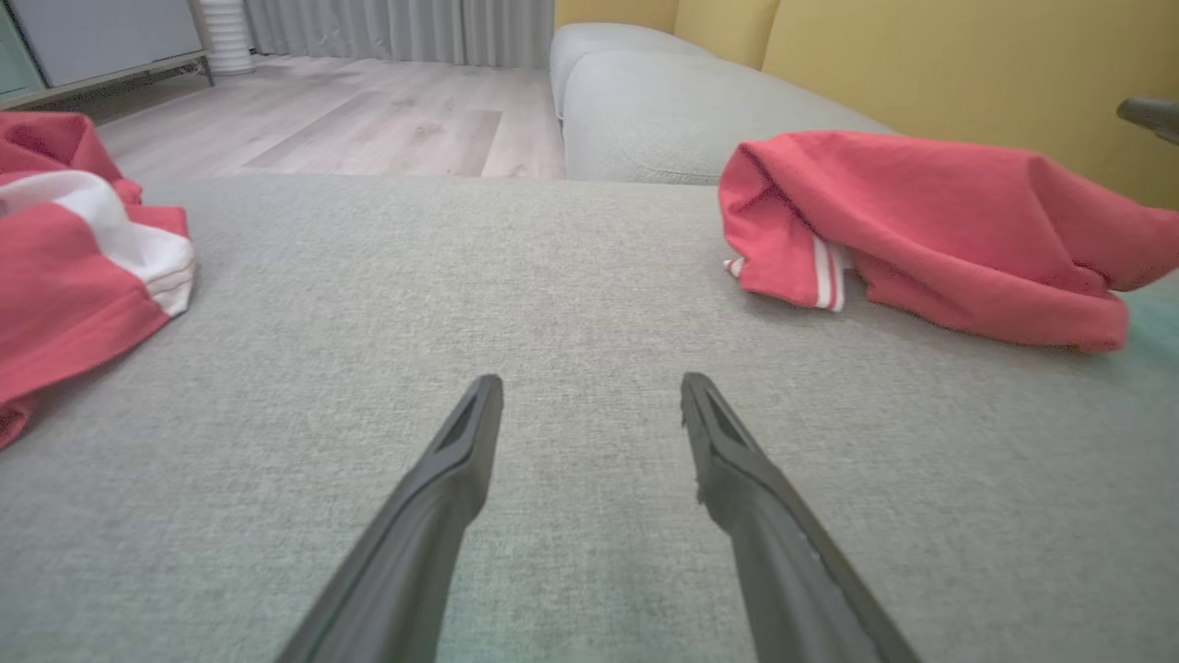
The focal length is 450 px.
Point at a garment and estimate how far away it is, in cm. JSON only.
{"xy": [988, 242], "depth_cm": 20.6}
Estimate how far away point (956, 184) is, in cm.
20.8
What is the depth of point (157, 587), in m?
0.11
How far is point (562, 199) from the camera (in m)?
0.32
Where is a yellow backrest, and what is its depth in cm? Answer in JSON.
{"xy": [1000, 72], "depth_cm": 63.8}
